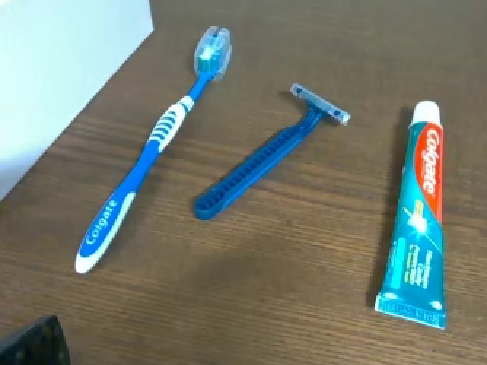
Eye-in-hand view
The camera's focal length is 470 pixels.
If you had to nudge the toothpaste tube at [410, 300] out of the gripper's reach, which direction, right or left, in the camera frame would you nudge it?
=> right
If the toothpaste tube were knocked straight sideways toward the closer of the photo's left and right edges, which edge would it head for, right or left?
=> right
